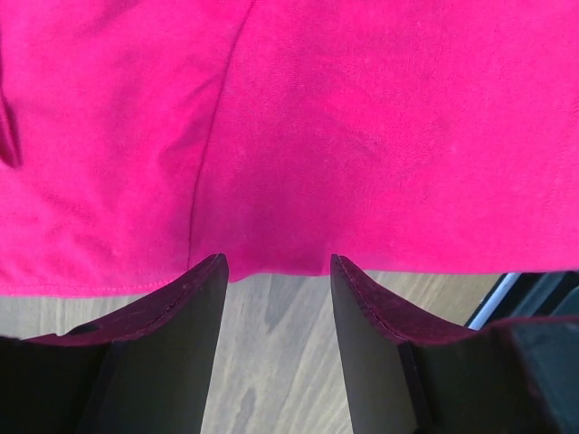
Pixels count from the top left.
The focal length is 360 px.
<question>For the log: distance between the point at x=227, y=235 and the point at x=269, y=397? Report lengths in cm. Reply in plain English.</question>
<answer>In the real scene, the point at x=227, y=235 and the point at x=269, y=397 are separated by 12.3 centimeters, point to point.</answer>
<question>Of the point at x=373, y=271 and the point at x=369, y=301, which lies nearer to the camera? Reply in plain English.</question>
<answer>Measured from the camera, the closer of the point at x=373, y=271 and the point at x=369, y=301 is the point at x=369, y=301.</answer>
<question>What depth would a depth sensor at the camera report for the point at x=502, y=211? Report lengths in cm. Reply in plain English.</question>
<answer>In camera coordinates, the point at x=502, y=211 has a depth of 16.1 centimeters.</answer>
